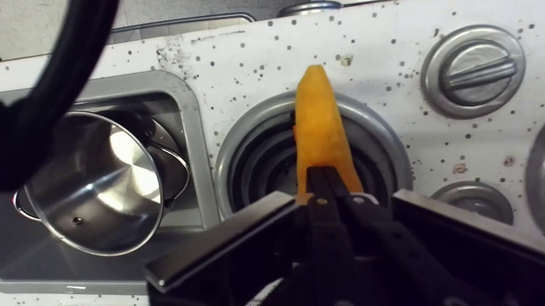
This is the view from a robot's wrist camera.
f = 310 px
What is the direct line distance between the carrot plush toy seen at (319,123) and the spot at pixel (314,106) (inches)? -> 0.4
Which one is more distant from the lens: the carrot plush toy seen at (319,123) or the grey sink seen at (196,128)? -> grey sink
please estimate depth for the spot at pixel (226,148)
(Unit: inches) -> 8.5
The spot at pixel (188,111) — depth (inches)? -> 8.6
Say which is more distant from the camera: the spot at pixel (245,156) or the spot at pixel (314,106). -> spot at pixel (245,156)
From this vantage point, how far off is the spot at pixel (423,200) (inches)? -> 4.5
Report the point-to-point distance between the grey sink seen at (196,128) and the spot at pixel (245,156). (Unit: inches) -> 1.7
